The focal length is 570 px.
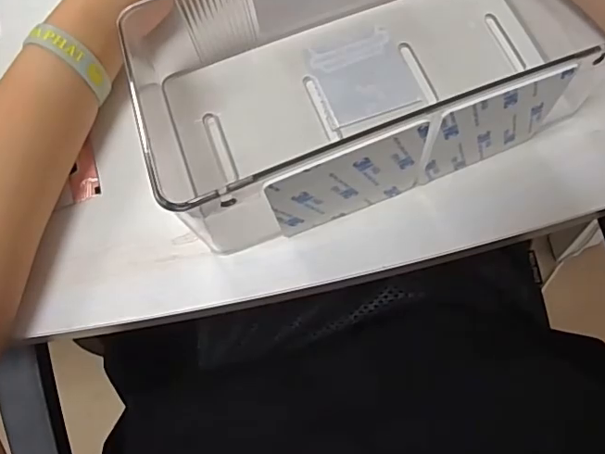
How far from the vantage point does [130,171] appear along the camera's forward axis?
286mm

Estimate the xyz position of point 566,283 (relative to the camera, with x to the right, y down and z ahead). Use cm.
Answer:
(48.2, 11.3, 96.5)

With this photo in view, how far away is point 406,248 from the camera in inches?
10.46

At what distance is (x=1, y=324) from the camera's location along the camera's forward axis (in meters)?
0.239

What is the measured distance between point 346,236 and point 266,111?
2.98 inches

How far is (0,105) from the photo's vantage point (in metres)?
0.233

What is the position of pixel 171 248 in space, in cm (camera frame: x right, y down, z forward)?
(-6.4, 1.1, 27.5)

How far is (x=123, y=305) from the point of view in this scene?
26.7 centimetres

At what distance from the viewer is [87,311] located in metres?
0.266

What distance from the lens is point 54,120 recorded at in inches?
9.82

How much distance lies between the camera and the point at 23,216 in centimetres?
24.0

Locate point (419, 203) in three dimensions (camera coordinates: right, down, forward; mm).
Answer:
(56, -11, 272)

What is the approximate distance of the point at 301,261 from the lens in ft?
0.881
